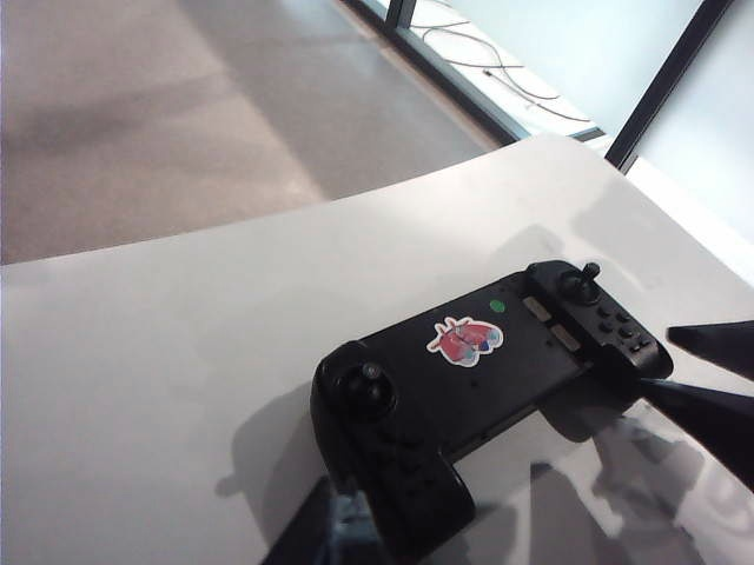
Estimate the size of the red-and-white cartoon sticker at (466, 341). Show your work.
Actual size: about 3.4 cm
Opposite edges: (437, 332), (492, 350)
Size in the image = sqrt((492 - 437)^2 + (350 - 332)^2) = 58 px
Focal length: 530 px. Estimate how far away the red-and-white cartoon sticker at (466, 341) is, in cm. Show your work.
Depth = focal length * actual size / size in the image = 530 * 3.4 / 58 = 31.1 cm
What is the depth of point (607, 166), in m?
0.536
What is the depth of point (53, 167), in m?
1.316
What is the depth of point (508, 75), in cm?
208.3
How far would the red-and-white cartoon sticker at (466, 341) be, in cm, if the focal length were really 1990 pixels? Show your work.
Depth = focal length * actual size / size in the image = 1990 * 3.4 / 58 = 116.7 cm
